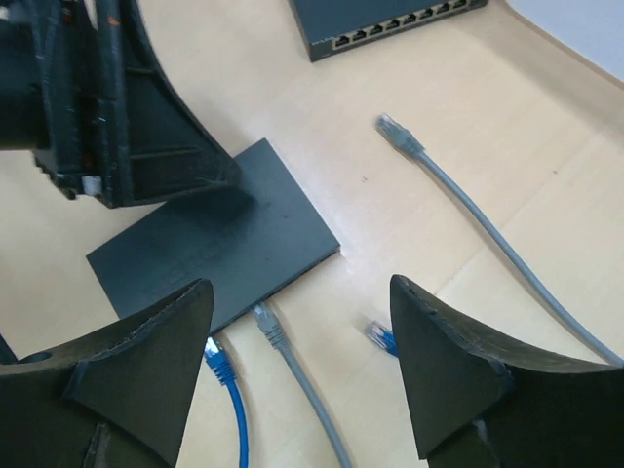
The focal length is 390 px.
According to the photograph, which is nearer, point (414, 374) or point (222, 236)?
point (414, 374)

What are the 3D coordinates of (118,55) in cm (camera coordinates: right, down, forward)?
(-8.0, -7.5, 15.7)

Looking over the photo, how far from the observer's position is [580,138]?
29.5 cm

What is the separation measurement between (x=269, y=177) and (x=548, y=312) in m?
0.219

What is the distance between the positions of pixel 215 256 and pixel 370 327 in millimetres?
120

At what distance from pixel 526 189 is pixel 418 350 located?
0.230 m

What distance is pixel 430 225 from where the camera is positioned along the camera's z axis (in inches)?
11.31

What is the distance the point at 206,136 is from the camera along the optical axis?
0.695ft

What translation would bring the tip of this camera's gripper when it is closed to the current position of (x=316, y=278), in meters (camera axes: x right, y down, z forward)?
(0.007, 0.011, 0.135)

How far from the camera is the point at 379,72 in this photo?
1.037ft

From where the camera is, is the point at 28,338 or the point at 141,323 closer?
the point at 141,323

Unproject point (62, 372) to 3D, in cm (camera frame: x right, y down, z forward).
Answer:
(-4.1, 2.2, 6.2)

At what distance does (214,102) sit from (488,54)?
23.1 cm

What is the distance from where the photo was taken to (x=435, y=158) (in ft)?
0.978

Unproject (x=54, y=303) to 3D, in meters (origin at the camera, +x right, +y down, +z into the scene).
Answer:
(-0.200, 0.051, 0.293)

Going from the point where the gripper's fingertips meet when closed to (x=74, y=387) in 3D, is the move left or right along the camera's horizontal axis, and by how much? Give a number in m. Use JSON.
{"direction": "left", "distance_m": 0.035}

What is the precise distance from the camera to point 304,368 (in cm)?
27.2

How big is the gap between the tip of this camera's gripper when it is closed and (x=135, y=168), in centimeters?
10.6

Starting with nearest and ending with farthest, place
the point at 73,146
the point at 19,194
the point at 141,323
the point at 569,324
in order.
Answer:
the point at 141,323 → the point at 73,146 → the point at 569,324 → the point at 19,194

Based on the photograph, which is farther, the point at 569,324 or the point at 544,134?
the point at 544,134

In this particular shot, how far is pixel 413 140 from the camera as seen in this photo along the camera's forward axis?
287mm

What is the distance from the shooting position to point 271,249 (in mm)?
266

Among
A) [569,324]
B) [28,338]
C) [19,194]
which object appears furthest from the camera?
[19,194]

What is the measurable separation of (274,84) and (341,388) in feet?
0.800

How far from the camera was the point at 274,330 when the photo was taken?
26.5cm

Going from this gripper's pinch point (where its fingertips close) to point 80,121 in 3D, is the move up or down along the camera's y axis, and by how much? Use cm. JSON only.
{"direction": "up", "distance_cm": 7.0}

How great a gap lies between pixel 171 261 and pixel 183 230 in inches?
0.93
